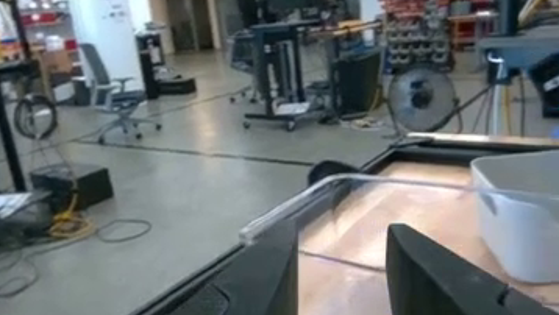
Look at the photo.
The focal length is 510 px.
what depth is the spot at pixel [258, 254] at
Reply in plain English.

Maybe 0.09 m.

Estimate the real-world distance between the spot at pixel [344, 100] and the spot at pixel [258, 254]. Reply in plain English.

They're about 3.80 m apart.

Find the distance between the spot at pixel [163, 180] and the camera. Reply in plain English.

It's roughly 3.28 m from the lens.

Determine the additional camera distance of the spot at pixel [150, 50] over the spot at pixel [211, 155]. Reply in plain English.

It's 1.27 m farther away.

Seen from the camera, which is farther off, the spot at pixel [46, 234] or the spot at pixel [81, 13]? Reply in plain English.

The spot at pixel [81, 13] is more distant.

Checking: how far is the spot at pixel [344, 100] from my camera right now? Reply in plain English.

I'd estimate 3.83 m.

